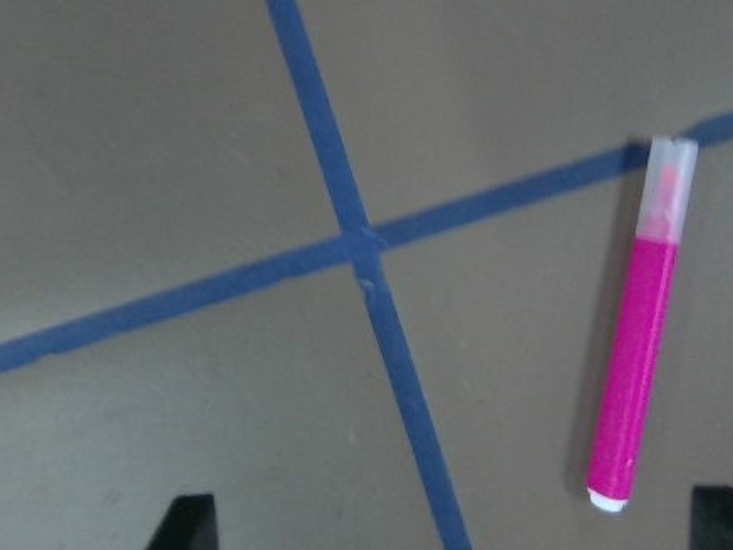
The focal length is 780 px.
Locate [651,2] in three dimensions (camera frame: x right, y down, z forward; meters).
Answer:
(0.098, -0.094, 0.261)

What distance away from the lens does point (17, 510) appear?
285mm

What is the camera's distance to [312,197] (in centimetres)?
27.0

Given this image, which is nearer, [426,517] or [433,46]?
[433,46]

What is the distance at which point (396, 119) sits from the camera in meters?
0.266

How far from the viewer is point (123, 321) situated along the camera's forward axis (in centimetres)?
27.6

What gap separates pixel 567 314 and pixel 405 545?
0.337 ft

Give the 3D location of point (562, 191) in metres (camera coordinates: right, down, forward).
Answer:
(0.069, -0.029, 0.270)

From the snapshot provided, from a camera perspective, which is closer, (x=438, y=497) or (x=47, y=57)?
(x=47, y=57)

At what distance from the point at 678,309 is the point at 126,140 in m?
0.202

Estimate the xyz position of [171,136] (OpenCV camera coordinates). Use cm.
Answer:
(-6.6, -4.7, 26.6)

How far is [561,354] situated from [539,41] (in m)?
0.111

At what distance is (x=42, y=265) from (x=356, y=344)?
111 mm

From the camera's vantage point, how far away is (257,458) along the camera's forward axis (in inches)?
11.17

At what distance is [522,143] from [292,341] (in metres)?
0.106

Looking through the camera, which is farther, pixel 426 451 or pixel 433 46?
pixel 426 451

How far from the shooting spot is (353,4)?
0.260m

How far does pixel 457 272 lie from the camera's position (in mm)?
274

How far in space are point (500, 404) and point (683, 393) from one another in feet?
0.219

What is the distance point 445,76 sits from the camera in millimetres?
264

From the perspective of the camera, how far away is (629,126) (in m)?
0.267
